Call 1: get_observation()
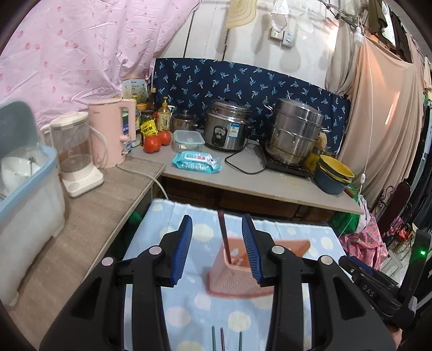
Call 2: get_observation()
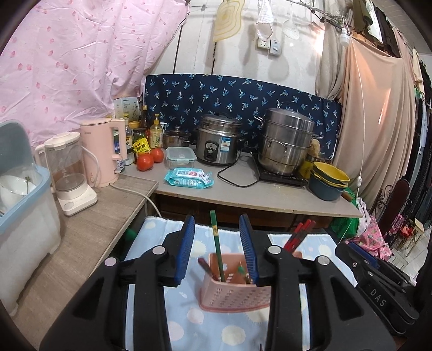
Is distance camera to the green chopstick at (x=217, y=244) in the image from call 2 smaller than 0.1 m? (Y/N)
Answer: N
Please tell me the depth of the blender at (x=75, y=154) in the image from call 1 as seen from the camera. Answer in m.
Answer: 0.376 m from the camera.
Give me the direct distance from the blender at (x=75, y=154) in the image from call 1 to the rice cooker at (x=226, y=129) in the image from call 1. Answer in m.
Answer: The distance is about 0.686 m.
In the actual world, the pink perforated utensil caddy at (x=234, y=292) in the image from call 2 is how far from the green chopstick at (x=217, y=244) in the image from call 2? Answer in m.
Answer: Close to 0.091 m.
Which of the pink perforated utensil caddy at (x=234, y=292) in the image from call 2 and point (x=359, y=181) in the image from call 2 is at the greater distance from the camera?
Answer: Point (x=359, y=181) in the image from call 2 is the farther one.
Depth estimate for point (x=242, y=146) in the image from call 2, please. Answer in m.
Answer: That's 1.185 m.
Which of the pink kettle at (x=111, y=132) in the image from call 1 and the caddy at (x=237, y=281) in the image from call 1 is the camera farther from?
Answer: The more distant is the pink kettle.
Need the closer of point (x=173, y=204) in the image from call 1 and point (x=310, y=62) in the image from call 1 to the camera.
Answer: Should be point (x=173, y=204) in the image from call 1.
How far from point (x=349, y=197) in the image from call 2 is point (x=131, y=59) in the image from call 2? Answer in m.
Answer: Somewhere around 1.529 m.
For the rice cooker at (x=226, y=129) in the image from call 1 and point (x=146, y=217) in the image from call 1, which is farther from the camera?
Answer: The rice cooker at (x=226, y=129) in the image from call 1.
